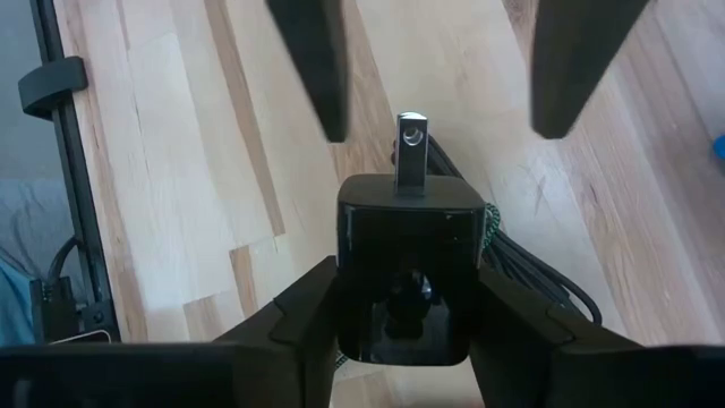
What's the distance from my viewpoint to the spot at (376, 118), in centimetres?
24.1 cm
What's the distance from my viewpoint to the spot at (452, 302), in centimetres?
8.0 cm
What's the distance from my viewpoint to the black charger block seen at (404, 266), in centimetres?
7.8 cm
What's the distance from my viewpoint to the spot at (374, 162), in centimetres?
23.9 cm
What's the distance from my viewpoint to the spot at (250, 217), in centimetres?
25.2 cm
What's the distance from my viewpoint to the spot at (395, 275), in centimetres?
7.9 cm
